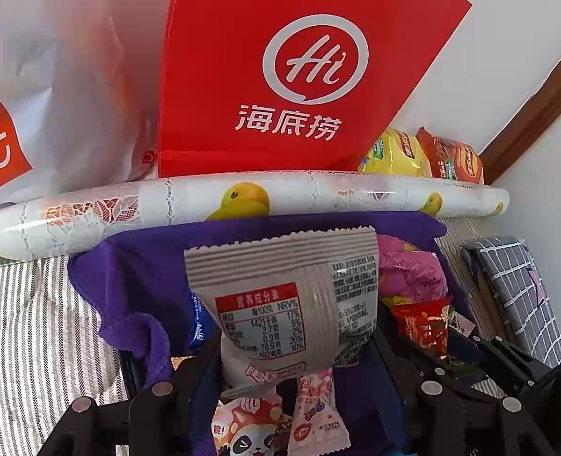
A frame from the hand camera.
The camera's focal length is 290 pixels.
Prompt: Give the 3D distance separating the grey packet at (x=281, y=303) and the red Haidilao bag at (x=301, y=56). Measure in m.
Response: approx 0.186 meters

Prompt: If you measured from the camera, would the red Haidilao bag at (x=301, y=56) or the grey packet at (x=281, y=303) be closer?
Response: The grey packet sits closer.

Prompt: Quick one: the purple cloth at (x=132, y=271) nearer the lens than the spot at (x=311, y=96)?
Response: Yes

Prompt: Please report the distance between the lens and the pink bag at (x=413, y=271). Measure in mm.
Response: Depth: 232 millimeters.

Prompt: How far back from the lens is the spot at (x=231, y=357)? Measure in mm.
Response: The depth is 86 millimeters.

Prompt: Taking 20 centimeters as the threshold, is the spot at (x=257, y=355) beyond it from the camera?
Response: No

